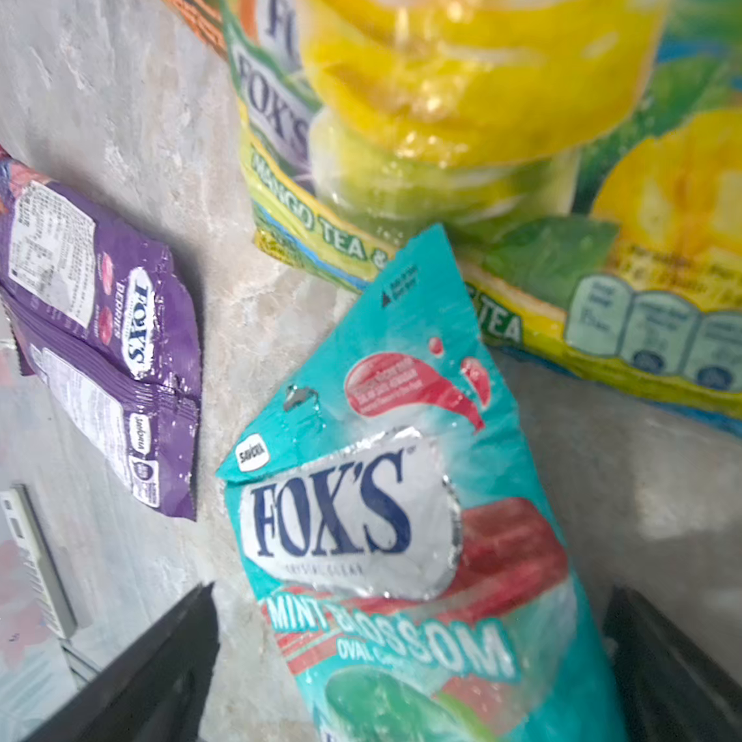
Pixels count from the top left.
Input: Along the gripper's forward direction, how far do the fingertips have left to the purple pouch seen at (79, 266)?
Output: 138 millimeters
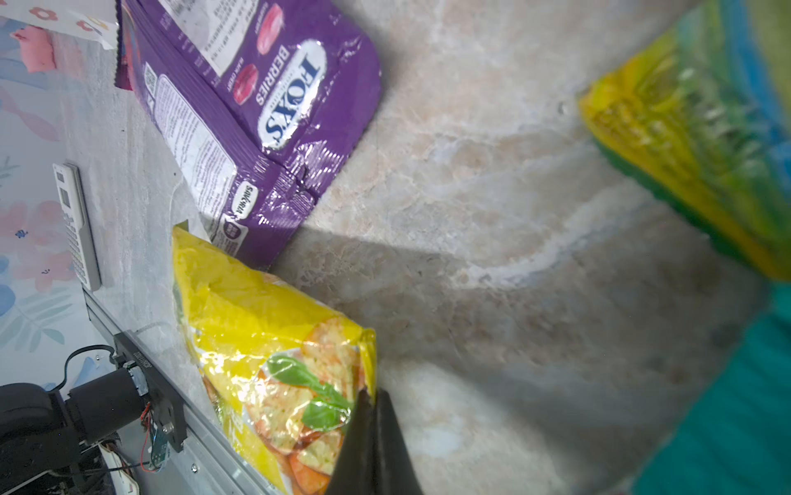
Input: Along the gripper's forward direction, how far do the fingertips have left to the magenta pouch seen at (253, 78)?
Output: 74 millimeters
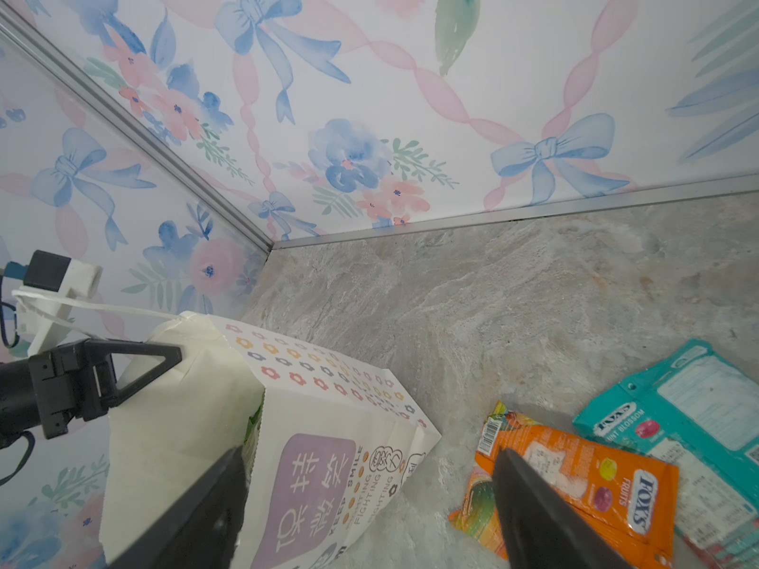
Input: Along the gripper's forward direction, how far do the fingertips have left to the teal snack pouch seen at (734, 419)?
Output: 129 millimeters
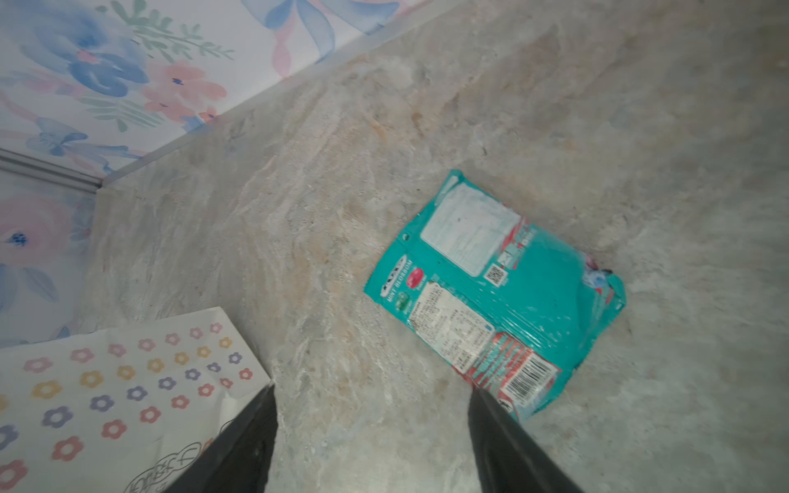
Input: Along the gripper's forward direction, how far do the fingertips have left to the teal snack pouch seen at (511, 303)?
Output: 106 millimeters
